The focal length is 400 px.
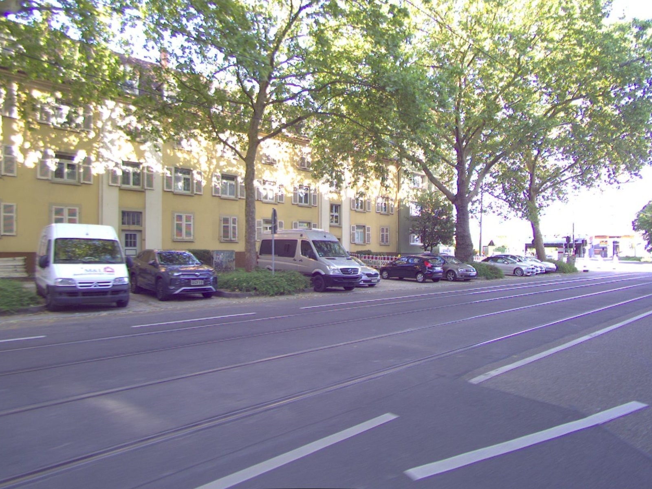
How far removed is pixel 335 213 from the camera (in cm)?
3667

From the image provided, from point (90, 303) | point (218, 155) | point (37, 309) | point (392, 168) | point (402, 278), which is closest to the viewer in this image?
point (37, 309)

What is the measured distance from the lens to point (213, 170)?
27.6m

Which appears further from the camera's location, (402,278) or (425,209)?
(425,209)

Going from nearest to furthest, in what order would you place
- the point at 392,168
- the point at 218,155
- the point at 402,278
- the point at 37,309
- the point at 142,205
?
1. the point at 37,309
2. the point at 402,278
3. the point at 142,205
4. the point at 218,155
5. the point at 392,168

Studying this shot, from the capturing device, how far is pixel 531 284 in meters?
17.8

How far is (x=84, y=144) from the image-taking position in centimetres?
2243

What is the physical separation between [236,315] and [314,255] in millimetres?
7769

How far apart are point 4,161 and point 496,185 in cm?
3480

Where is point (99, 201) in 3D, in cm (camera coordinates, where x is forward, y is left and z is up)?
(2285, 1314, 239)

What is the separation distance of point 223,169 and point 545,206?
1212 inches

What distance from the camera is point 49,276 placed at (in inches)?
397

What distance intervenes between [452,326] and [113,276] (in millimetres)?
8816

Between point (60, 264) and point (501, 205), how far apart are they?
36285mm

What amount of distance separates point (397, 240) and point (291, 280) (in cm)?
2679

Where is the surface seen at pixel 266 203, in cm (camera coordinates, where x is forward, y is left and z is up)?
(3065, 459, 302)

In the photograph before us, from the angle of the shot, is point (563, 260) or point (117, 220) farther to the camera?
point (563, 260)

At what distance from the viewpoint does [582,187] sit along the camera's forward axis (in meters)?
40.6

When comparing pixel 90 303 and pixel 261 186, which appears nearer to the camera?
pixel 90 303

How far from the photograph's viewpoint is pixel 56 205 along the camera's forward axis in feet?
70.2

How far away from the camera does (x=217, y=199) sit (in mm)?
27938

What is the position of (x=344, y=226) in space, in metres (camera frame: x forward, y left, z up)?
(36.16, -1.70, 1.55)

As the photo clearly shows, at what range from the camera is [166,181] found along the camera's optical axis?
25.5 metres
